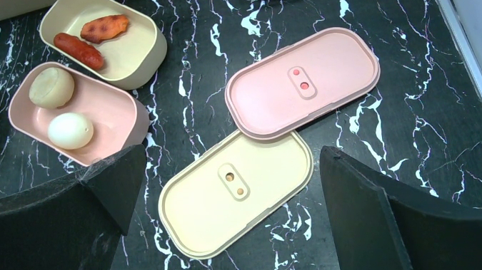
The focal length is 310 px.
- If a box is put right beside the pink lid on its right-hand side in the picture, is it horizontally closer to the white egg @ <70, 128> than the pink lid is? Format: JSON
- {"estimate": "no"}
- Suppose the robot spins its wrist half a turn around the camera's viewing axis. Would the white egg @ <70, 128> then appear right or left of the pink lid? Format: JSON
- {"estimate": "right"}
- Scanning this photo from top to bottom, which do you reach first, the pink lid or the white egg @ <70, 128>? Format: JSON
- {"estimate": "the pink lid"}
